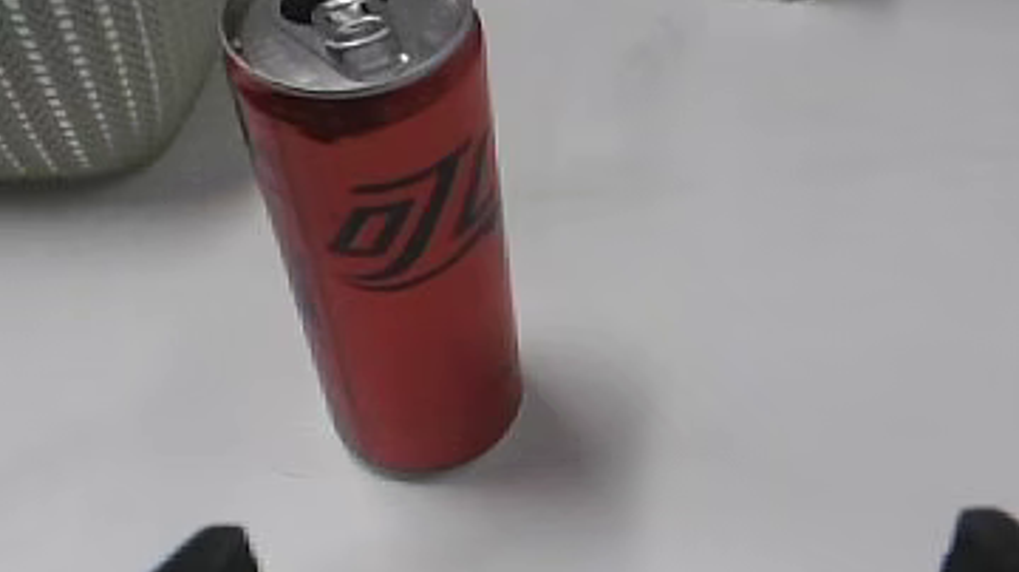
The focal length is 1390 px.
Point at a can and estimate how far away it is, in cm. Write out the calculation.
Position in the image: (389, 236)
Endpoints: (274, 231), (497, 175)
Size in pixels = √((497 - 274)² + (231 - 175)²) = 230 px
True size ≈ 5.2 cm
Depth = focal length × true size / size in pixels = 1390 × 5.2 / 230 = 31.4 cm
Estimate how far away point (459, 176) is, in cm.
31.1
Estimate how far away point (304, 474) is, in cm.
38.8
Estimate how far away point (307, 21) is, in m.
0.292
